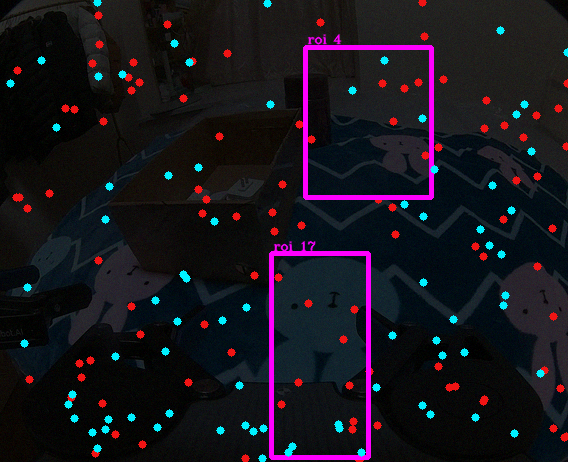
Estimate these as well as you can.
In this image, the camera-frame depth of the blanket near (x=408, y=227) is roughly 0.376 metres.
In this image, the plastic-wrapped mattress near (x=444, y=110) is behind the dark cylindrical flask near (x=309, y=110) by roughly 0.296 metres.
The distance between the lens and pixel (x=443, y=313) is 0.258 metres.
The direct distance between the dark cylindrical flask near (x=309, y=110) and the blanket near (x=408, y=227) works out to 0.379 metres.
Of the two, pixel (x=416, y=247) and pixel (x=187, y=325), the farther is pixel (x=416, y=247).
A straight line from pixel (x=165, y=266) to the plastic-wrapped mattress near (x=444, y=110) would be 1.171 metres long.
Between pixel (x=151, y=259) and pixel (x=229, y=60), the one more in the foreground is pixel (x=151, y=259).
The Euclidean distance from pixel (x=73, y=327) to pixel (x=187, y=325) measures 0.343 metres.
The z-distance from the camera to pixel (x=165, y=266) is 0.348 metres.
